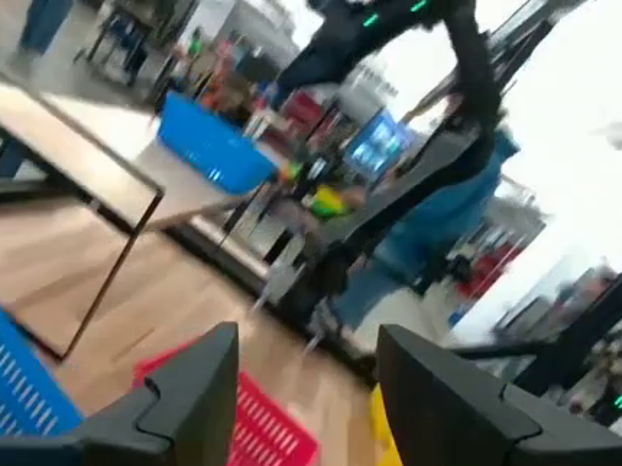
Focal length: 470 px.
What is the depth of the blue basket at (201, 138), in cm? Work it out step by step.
Actual size ~ 15.3 cm
Edge pixels: (164, 112), (260, 182)
Size in the image = sqrt((260 - 164)**2 + (182 - 112)**2) = 119 px
Depth = focal length * actual size / size in the image = 470 * 15.3 / 119 = 60.4 cm
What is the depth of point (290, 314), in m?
0.77
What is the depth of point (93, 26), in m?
3.99
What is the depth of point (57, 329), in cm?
42.5
